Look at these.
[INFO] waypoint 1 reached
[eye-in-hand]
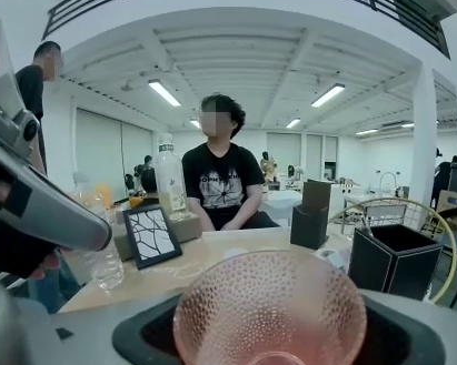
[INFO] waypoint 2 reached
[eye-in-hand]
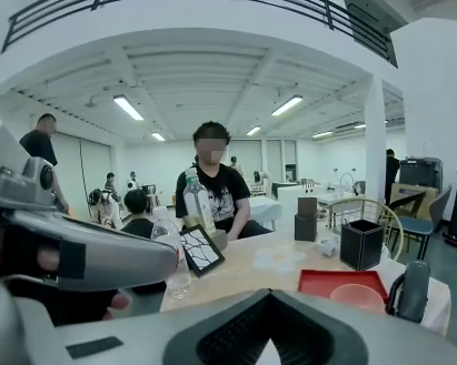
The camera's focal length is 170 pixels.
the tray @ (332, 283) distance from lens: 0.3 m
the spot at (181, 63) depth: 2.3 m
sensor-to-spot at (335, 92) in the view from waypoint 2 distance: 3.0 m
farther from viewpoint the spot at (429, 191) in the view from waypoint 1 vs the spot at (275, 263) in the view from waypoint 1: The spot at (429, 191) in the view from waypoint 1
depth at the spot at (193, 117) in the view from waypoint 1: 5.1 m
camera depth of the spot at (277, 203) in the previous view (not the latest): 2.0 m
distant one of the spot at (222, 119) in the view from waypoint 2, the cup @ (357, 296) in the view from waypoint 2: The spot at (222, 119) in the view from waypoint 2
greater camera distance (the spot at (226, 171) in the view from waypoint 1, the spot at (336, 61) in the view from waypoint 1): The spot at (336, 61) in the view from waypoint 1
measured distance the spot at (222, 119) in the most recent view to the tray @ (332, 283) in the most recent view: 5.0 m
